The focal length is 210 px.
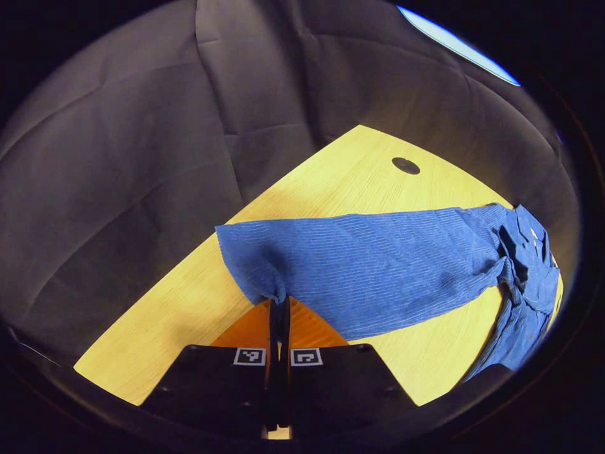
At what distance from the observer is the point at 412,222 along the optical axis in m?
0.227

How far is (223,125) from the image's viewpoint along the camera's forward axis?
0.444 meters

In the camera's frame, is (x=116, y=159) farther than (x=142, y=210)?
No

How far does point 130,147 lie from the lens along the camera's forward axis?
29.0cm

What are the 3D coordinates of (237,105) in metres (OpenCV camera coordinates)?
(-0.156, -0.358, 0.412)

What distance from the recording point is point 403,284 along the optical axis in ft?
0.565

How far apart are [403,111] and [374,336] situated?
1.520 feet

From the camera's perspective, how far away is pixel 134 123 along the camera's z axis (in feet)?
0.871

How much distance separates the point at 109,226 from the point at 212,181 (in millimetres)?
324

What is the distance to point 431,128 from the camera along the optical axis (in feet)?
1.060

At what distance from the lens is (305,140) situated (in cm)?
56.1

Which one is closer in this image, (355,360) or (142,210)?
(355,360)

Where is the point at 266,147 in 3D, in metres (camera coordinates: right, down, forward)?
(-0.102, -0.268, 0.550)

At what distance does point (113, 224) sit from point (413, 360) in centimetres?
62.2

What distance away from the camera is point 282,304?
0.430 feet

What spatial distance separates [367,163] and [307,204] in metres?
0.152

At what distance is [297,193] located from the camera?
243 mm

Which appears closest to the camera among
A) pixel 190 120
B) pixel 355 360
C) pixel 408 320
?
pixel 355 360

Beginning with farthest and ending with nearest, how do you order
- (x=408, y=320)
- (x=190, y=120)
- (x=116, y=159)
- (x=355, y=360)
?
(x=190, y=120)
(x=116, y=159)
(x=408, y=320)
(x=355, y=360)

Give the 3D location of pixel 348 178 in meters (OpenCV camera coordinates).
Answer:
(0.066, -0.076, 0.271)

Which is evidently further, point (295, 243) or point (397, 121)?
point (397, 121)

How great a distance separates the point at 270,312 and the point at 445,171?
1.437ft

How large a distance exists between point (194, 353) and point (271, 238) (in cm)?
13.8
